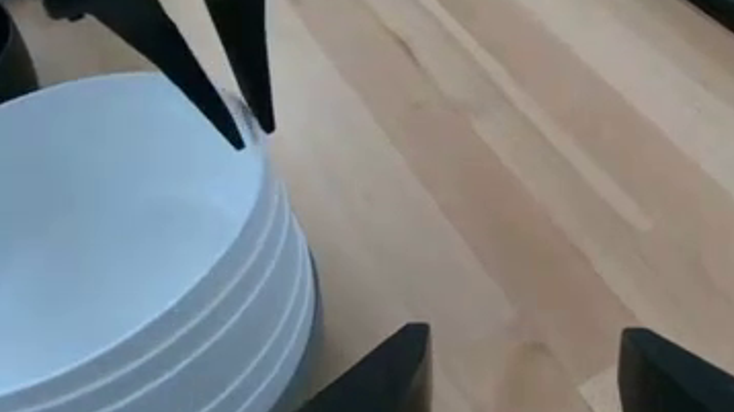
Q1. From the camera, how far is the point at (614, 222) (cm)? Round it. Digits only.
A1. 35

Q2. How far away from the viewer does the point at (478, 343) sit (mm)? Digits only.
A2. 326

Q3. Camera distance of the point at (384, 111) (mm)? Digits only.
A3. 445

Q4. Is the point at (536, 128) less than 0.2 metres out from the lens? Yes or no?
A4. no

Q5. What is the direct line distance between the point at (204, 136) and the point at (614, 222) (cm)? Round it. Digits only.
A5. 21

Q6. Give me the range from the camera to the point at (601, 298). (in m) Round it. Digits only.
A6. 0.33

